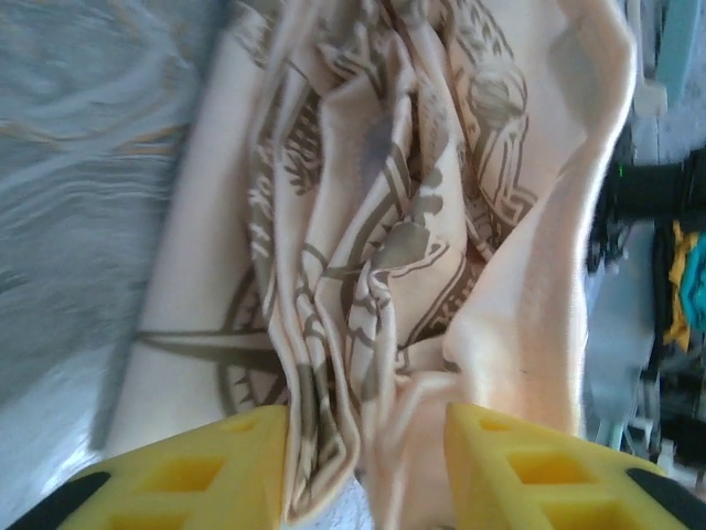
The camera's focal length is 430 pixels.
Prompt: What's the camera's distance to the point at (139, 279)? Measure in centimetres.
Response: 11.5 centimetres.

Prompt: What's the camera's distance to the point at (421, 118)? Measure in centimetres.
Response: 12.3 centimetres.

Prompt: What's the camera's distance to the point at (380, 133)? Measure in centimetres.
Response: 12.5 centimetres.

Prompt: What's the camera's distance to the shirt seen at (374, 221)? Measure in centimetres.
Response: 11.0 centimetres.

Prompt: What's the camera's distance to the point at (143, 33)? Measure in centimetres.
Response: 10.9 centimetres.

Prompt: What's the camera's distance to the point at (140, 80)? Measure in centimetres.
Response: 11.0 centimetres.

